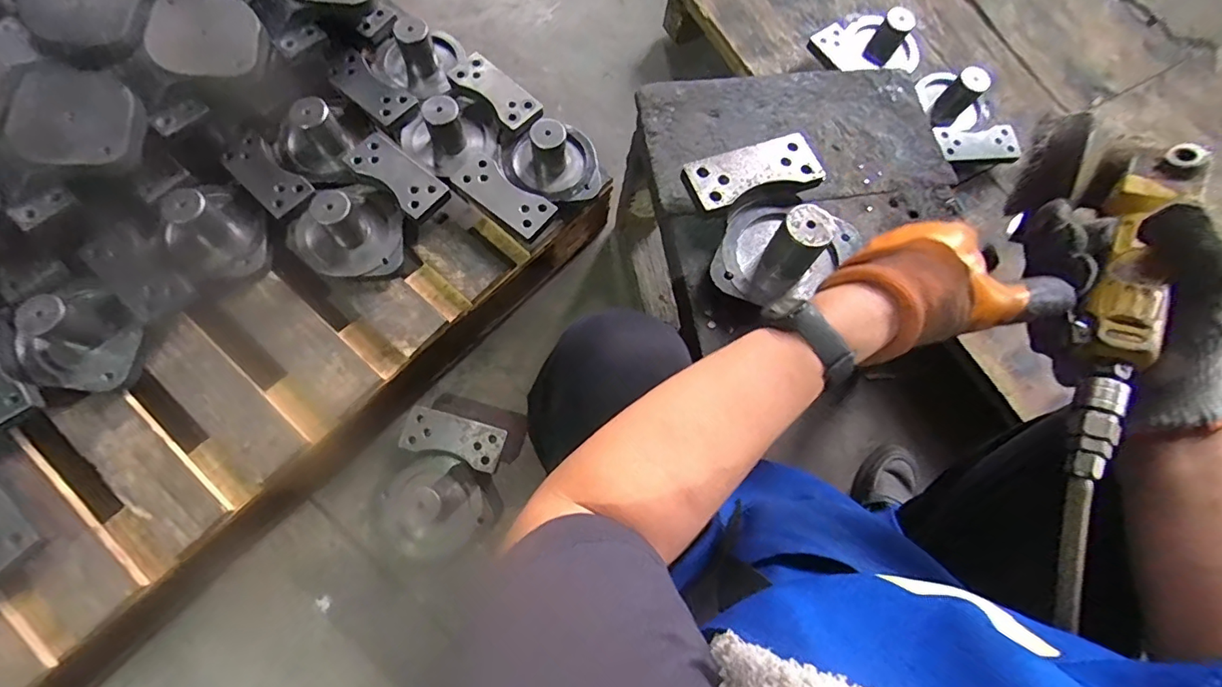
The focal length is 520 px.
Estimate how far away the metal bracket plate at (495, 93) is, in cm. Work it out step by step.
Opposite edges: (459, 61), (532, 121)
Real span ≈ 14.2 cm
Span in the image = √((532 - 459)² + (121 - 61)²) = 94 px
Depth = focal length · real span / span in the image = 520 · 14.2 / 94 = 78.6 cm
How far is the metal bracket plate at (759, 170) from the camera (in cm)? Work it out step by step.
Opposite edges: (687, 188), (816, 155)
Real span ≈ 14.4 cm
Span in the image = √((816 - 687)² + (188 - 155)²) = 133 px
Depth = focal length · real span / span in the image = 520 · 14.4 / 133 = 56.3 cm
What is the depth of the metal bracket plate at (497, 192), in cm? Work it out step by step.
Opposite edges: (463, 164), (545, 225)
Real span ≈ 14.3 cm
Span in the image = √((545 - 463)² + (225 - 164)²) = 102 px
Depth = focal length · real span / span in the image = 520 · 14.3 / 102 = 72.9 cm
